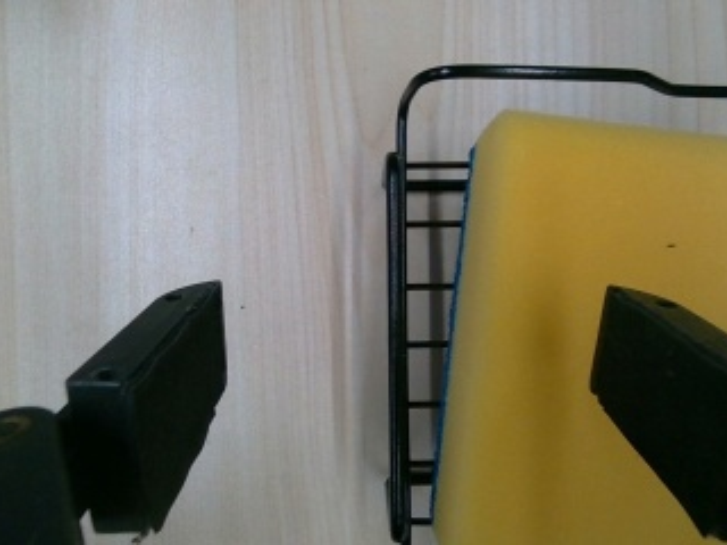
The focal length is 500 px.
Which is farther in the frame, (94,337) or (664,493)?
(94,337)

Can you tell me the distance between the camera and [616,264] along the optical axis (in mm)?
114

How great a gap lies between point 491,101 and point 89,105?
147 mm

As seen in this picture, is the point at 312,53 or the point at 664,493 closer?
the point at 664,493

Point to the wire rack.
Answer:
(396,341)

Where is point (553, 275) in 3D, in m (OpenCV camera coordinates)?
(0.043, 0.001, 0.114)

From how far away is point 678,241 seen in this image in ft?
0.373

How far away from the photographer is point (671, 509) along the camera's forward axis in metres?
0.115

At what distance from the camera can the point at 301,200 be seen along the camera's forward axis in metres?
0.180

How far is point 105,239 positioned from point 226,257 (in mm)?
44

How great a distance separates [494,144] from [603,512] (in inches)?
3.53

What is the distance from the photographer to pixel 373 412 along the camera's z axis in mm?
181

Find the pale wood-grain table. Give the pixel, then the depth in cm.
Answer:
(105, 146), 17.8 cm

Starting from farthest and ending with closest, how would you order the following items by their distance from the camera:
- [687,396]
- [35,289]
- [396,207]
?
[35,289] > [396,207] > [687,396]

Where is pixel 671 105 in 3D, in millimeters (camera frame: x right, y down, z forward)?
(114, -62, 183)

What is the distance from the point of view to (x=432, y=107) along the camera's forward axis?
0.594 ft

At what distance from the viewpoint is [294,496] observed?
0.181 metres

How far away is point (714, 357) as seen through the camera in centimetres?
6.5

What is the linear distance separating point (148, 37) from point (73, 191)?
0.206ft
